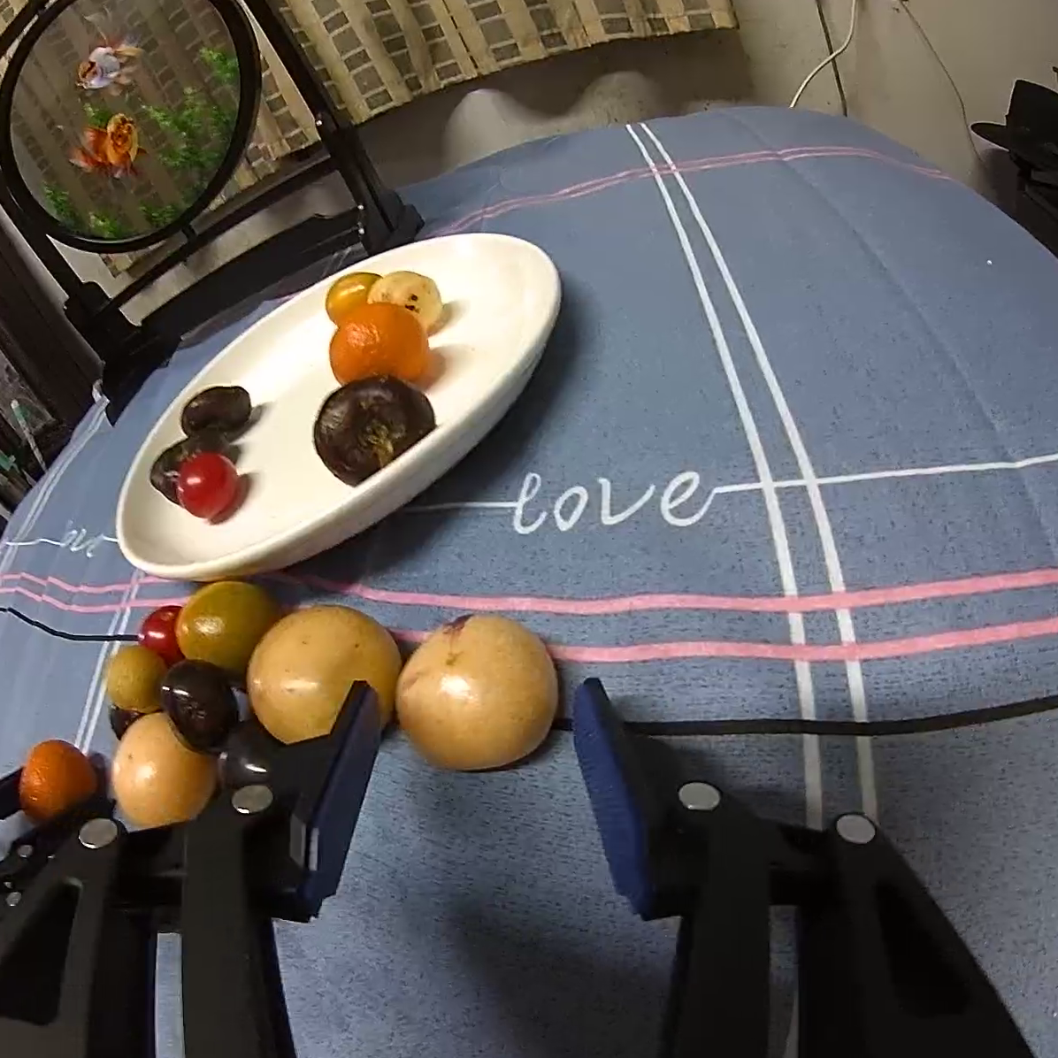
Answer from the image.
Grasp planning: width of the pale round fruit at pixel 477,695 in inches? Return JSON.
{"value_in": 1.6}
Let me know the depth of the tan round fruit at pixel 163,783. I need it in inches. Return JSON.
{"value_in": 5.8}
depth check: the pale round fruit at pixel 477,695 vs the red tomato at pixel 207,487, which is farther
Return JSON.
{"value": "red tomato"}
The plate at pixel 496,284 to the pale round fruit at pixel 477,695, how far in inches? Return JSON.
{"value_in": 8.7}
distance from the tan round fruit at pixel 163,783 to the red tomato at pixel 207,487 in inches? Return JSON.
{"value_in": 5.4}
